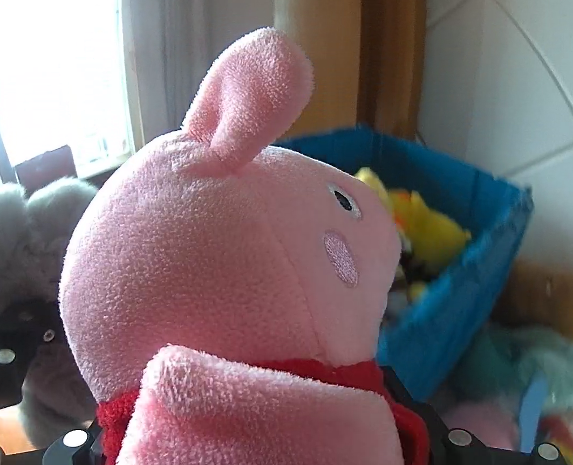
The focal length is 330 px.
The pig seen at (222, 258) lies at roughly 71 millimeters from the camera.
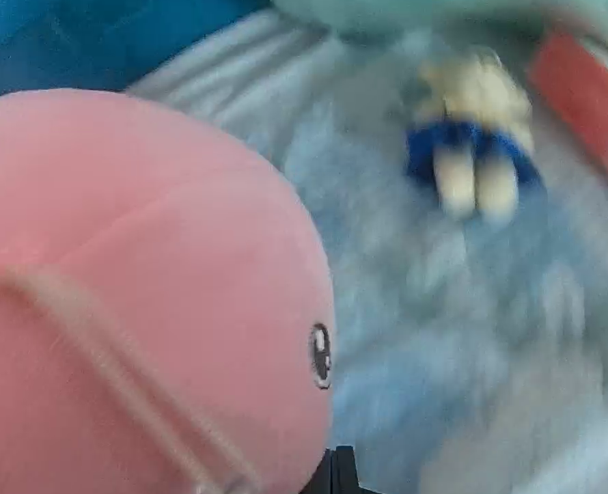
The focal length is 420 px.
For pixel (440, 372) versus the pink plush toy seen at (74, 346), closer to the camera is the pink plush toy seen at (74, 346).
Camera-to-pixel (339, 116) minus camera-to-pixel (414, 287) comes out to 61 millimeters.
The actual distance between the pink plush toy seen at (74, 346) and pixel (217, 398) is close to 26 millimeters.
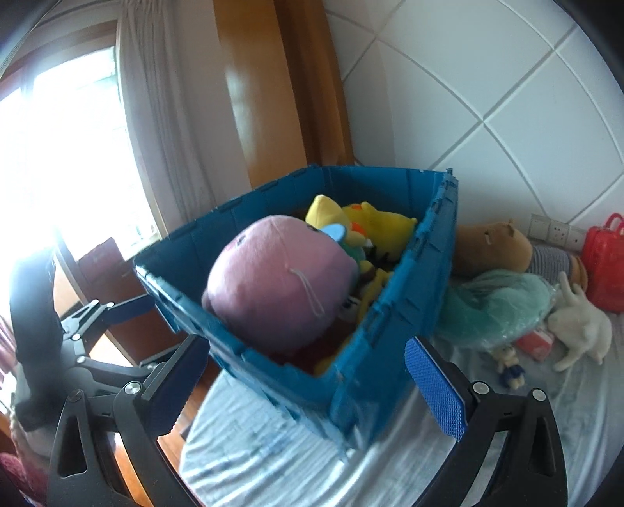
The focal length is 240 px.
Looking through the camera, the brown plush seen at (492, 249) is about 474 millimeters away.
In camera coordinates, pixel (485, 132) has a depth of 468 millimeters.
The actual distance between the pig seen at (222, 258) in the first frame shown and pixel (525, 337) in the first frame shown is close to 533 millimeters.
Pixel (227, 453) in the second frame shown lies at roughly 66 millimeters from the camera.
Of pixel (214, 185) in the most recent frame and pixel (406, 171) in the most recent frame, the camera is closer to pixel (406, 171) in the most recent frame.
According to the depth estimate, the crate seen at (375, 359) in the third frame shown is 137 millimeters from the camera.
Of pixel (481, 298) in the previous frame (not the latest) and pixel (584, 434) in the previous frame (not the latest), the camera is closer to pixel (584, 434) in the previous frame (not the latest).
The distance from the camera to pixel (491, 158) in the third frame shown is 500 millimeters.
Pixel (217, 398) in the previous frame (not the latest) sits 68 millimeters from the camera.
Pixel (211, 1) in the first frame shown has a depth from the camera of 1173 millimeters.
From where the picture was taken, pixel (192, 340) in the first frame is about 66 millimeters away.
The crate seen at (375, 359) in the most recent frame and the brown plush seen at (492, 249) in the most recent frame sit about 548 millimeters from each other.
